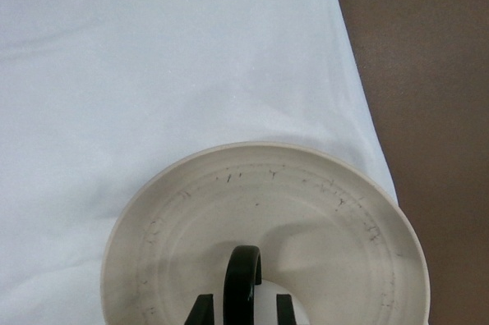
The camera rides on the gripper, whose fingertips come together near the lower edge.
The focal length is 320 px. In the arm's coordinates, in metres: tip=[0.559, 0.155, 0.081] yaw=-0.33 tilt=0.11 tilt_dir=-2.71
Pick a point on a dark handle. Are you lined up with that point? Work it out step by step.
Dark handle: at (242, 289)
Spot straight below the gripper: (244, 310)
Offset right in the image ≈ -0.002 m
Offset up in the image ≈ 0.010 m
Image right, in the arm's axes = (cos(yaw), sin(yaw)) = (cos(-0.33), sin(-0.33)) = (0.946, -0.324)
Image up, in the arm's axes = (-sin(yaw), cos(yaw)) = (0.324, 0.946)
Move = offset right × image right + offset up × image up = -0.002 × (0.946, -0.324) + 0.010 × (0.324, 0.946) = (0.001, 0.010) m
Goal = tip + move = (0.559, 0.155) + (0.001, 0.010) = (0.560, 0.165) m
Distance to move = √(0.001² + 0.010²) = 0.010 m
Lined up (within 0.02 m)? 0.010 < 0.02, so yes
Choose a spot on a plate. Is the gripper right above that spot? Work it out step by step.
Plate: at (328, 220)
Spot straight below the gripper: (244, 310)
Offset right in the image ≈ 0.051 m
Offset up in the image ≈ 0.029 m
Image right, in the arm's axes = (cos(yaw), sin(yaw)) = (cos(-0.33), sin(-0.33)) = (0.946, -0.324)
Image up, in the arm's axes = (-sin(yaw), cos(yaw)) = (0.324, 0.946)
Move = offset right × image right + offset up × image up = 0.051 × (0.946, -0.324) + 0.029 × (0.324, 0.946) = (0.058, 0.011) m
Goal = tip + move = (0.559, 0.155) + (0.058, 0.011) = (0.617, 0.166) m
Distance to move = √(0.058² + 0.011²) = 0.059 m
Lined up (within 0.02 m)? 0.059 ≥ 0.02, so no
